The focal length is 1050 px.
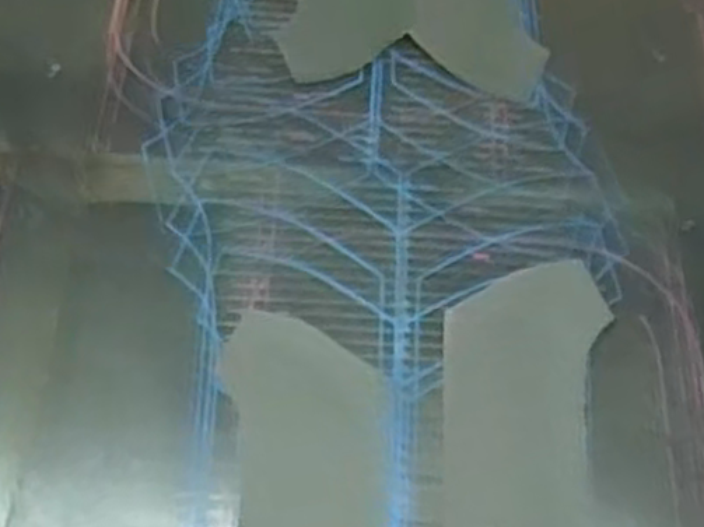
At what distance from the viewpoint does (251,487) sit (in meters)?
0.674

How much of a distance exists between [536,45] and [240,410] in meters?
0.382

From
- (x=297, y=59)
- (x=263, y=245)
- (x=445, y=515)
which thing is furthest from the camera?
(x=297, y=59)

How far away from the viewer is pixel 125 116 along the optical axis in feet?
2.628

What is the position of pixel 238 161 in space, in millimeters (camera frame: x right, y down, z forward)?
(-83, -77, 788)

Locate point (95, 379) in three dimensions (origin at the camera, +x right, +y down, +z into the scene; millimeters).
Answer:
(-166, 75, 712)

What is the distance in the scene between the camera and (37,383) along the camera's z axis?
27.85 inches

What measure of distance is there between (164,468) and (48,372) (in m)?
0.104

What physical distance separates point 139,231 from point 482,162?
25.6 cm

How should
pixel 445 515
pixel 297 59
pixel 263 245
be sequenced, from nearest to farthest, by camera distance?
pixel 445 515, pixel 263 245, pixel 297 59

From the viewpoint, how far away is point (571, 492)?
678mm

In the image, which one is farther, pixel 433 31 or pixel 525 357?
pixel 433 31

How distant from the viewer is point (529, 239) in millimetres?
765

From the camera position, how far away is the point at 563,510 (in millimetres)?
672

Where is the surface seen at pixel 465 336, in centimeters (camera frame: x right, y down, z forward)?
(7.7, 4.8, 71.1)

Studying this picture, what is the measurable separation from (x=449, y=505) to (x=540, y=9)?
0.421 m

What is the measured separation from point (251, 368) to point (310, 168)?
165 mm

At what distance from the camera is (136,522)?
66.4 cm

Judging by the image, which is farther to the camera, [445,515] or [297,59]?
[297,59]

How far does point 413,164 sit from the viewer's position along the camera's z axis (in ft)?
2.600

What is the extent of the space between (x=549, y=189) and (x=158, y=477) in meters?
0.345

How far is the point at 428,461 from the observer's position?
2.234ft

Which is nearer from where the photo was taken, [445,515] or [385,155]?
[445,515]
